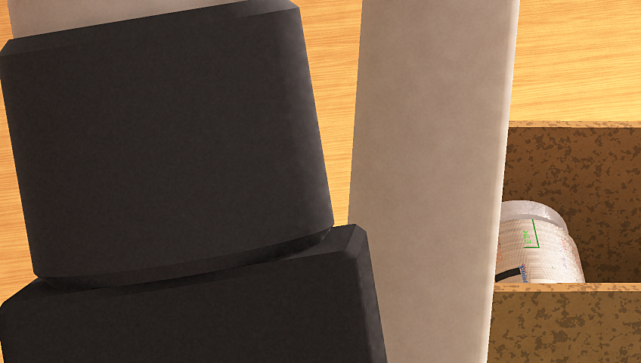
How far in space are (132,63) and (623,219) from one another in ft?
3.116

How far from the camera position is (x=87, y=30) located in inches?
18.16

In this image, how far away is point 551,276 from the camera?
127.7cm

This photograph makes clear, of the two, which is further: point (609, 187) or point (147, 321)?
point (609, 187)

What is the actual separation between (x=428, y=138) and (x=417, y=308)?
0.062 meters

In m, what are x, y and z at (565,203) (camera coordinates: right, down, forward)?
(0.139, 0.012, 1.375)

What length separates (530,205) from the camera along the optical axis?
1.321m

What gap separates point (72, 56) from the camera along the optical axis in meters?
0.461

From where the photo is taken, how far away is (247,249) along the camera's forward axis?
464mm

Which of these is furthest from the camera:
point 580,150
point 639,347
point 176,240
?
point 580,150

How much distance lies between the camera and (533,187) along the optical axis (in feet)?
4.491

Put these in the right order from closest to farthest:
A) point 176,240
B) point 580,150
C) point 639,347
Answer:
1. point 176,240
2. point 639,347
3. point 580,150

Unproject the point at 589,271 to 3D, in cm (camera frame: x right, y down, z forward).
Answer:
(15.5, 5.2, 139.7)

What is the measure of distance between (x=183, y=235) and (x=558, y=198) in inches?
36.50

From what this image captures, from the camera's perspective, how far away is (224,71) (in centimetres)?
46.2

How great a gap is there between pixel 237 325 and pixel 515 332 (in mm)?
732

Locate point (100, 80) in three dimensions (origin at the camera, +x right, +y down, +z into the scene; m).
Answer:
(-0.042, -0.019, 0.459)

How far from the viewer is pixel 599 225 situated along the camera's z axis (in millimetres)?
1384

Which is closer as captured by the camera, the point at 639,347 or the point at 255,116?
the point at 255,116

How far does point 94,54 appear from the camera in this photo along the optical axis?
459 mm

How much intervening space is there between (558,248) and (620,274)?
0.367 feet

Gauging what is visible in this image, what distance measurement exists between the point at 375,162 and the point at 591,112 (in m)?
2.750
